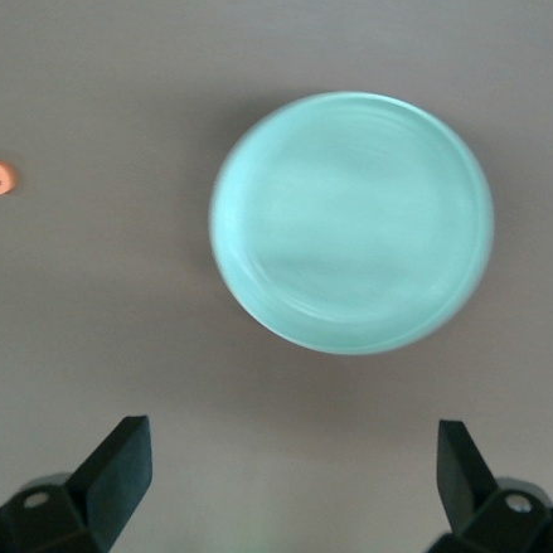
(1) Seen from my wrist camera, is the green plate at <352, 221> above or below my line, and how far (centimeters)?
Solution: Up: 5.9 cm.
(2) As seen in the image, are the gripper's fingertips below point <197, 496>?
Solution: No.
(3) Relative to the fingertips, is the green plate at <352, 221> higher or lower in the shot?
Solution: Higher.
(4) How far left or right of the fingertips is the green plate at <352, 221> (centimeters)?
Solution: Right: 2.9 cm.
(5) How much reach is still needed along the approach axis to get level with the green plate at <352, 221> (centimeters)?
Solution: 21.4 cm.
